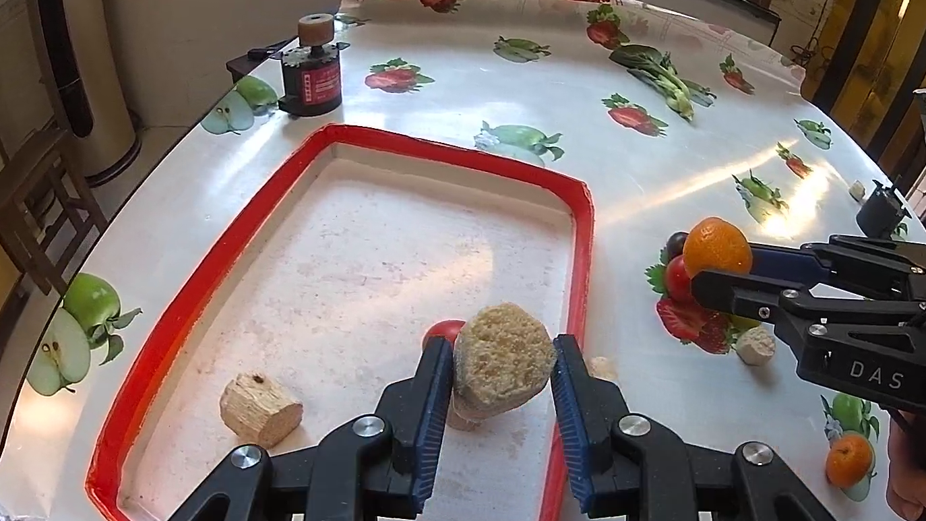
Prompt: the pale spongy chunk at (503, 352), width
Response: Roughly 0.027 m.

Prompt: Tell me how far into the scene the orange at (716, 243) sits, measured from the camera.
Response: Roughly 0.170 m.

